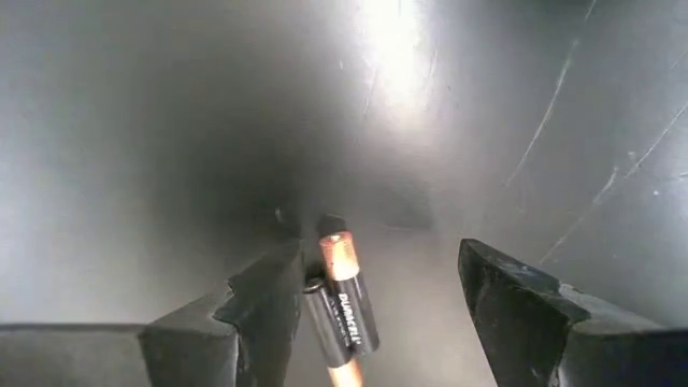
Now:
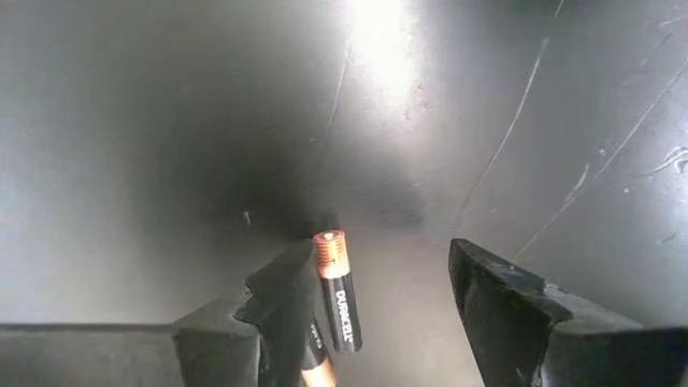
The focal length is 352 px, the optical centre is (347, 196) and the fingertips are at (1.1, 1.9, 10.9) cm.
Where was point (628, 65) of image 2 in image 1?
[659, 66]
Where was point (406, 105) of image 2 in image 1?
[438, 106]
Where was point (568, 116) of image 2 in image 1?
[597, 118]
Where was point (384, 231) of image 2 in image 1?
[401, 232]
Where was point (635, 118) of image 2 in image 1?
[667, 120]
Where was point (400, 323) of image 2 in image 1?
[417, 323]
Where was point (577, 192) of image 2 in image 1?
[605, 194]
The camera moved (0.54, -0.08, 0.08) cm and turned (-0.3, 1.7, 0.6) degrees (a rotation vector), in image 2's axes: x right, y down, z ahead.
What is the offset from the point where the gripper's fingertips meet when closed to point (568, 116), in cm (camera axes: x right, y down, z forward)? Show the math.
Same point in image 1: (597, 118)
Lens distortion: small, but the shift is too small to rely on once the turn is undone
Estimated depth ≈ 12.5 cm
Right of the camera = (x − centre x) × depth / focal length = (568 − 347) × 12.5 / 352 = 7.8 cm
Down from the camera = (y − centre y) × depth / focal length = (116 − 196) × 12.5 / 352 = -2.8 cm
Offset = (right, down, depth) − fingertips = (7.8, -2.8, 12.5) − (1.1, 1.9, 10.9) = (6.7, -4.7, 1.6) cm
Between the fingers? no
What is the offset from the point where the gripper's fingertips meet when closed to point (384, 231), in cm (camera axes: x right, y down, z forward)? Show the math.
Same point in image 1: (401, 232)
Lens distortion: small
Without the rotation = (401, 232) rotated by (0.3, -1.7, -0.6) degrees = (391, 229)
Disparity in x = 391 − 384 = 7 px, too small to triangulate
Estimated depth ≈ 12.5 cm
Right of the camera = (x − centre x) × depth / focal length = (384 − 347) × 12.5 / 352 = 1.3 cm
Down from the camera = (y − centre y) × depth / focal length = (231 − 196) × 12.5 / 352 = 1.2 cm
Offset = (right, down, depth) − fingertips = (1.3, 1.2, 12.5) − (1.1, 1.9, 10.9) = (0.2, -0.7, 1.6) cm
Between the fingers? no
